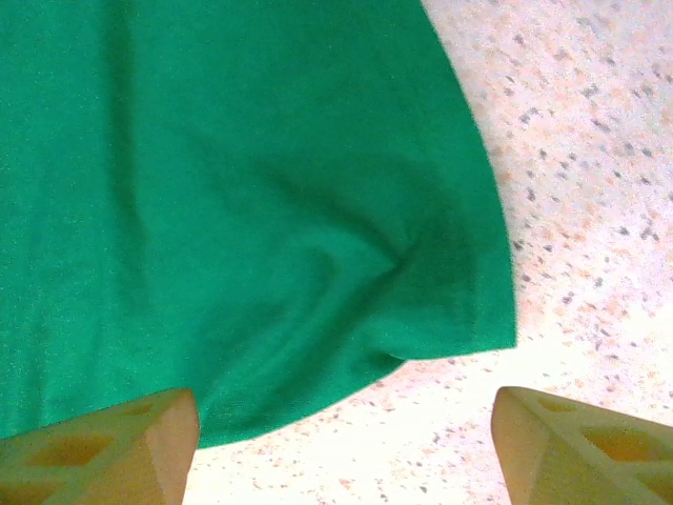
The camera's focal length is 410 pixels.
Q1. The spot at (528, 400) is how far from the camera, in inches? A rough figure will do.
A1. 3

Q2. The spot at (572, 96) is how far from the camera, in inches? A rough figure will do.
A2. 5

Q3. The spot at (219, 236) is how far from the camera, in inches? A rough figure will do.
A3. 7

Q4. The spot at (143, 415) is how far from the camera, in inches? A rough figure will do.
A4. 3

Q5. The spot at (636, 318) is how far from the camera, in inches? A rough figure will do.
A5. 5

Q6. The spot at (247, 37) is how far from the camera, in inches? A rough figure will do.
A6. 6

